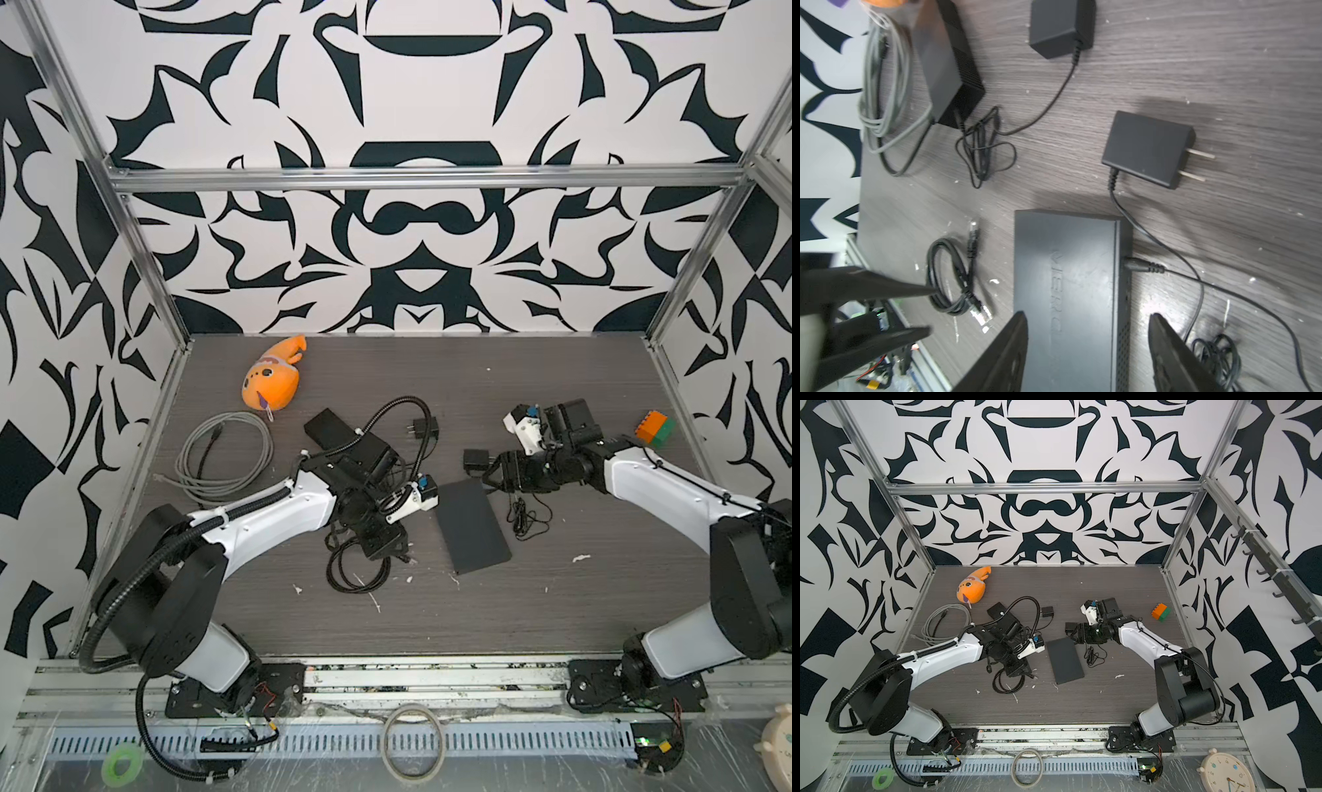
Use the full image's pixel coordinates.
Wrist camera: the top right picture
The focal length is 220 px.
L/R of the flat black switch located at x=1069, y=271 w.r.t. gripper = left
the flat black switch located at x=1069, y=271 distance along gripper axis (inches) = 2.5
